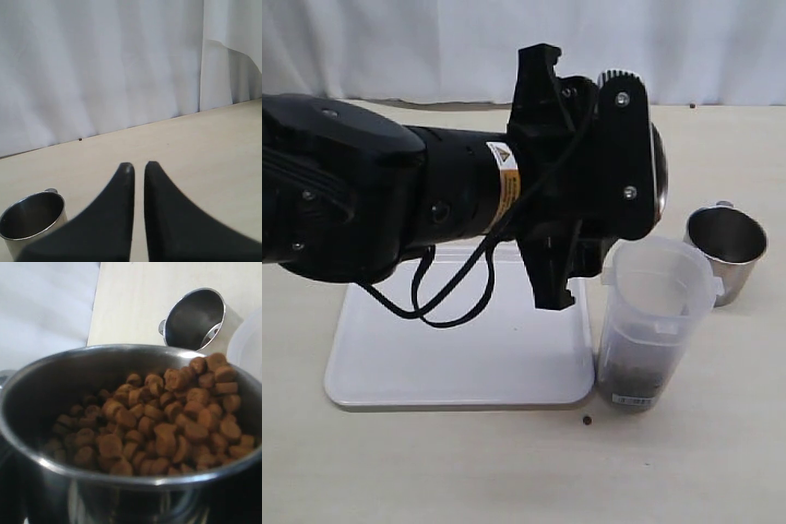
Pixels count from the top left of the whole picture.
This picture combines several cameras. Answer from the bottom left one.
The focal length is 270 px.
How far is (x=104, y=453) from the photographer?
8.9cm

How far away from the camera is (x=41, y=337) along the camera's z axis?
21.77 inches

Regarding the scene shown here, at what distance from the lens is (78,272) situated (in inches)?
24.90

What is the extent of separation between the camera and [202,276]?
16.00 inches

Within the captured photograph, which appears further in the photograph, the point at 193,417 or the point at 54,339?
the point at 54,339

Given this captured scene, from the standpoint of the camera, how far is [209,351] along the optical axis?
28.7cm

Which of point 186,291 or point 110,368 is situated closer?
point 110,368

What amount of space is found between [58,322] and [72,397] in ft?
1.610

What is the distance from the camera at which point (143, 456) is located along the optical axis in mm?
86

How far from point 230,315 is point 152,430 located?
226mm

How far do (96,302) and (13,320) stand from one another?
202 millimetres

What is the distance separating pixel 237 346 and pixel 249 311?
0.686 ft

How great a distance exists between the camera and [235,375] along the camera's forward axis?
4.49 inches

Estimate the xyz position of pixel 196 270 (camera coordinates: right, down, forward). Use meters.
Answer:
(0.104, -0.195, 0.419)

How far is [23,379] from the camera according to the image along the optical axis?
0.112 m

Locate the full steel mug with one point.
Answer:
[128,502]

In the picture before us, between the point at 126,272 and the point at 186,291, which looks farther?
the point at 126,272

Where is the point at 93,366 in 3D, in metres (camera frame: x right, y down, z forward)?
(-0.019, -0.014, 0.137)
